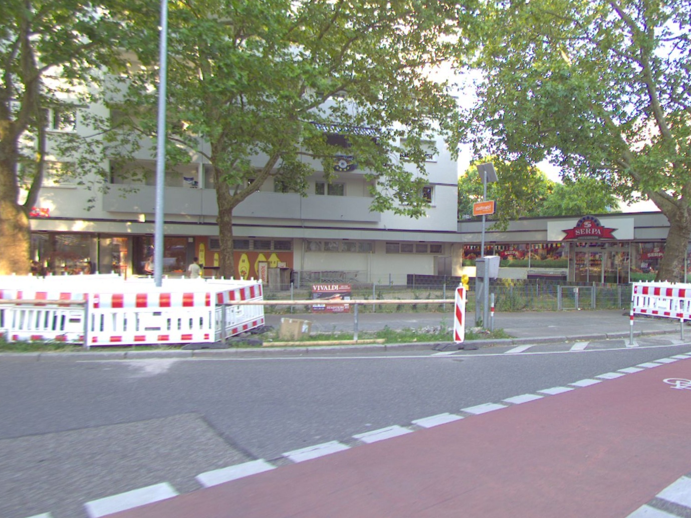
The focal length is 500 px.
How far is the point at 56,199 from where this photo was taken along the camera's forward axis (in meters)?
26.5

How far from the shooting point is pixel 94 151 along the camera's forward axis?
23230 mm

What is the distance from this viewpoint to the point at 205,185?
29.1 meters

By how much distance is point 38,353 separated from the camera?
8390 millimetres

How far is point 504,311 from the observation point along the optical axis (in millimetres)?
15811

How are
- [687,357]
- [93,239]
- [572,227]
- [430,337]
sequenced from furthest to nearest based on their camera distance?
[93,239]
[572,227]
[430,337]
[687,357]

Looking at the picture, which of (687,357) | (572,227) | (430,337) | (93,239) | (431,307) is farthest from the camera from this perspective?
(93,239)

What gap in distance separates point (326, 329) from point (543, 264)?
21.0 meters

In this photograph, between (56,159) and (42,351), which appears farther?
(56,159)

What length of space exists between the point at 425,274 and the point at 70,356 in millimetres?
20751

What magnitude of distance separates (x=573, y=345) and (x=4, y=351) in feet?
33.5

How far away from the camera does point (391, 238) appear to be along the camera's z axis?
3043 centimetres

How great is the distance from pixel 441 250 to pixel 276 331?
22.6 meters

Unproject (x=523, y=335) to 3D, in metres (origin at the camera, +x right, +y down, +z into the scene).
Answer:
(3.93, 1.61, 10.70)

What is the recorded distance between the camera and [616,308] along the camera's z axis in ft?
56.5

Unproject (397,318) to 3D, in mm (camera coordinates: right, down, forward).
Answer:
(1440, 1578, 13518)

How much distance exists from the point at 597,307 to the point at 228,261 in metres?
15.7

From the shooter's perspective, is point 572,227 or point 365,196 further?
point 365,196

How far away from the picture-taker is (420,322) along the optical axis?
12388 millimetres

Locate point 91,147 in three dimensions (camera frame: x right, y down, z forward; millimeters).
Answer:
(-13230, -5635, 26900)

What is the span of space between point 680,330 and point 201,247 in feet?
75.5

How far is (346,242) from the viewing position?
30615mm

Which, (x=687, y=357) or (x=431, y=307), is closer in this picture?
(x=687, y=357)
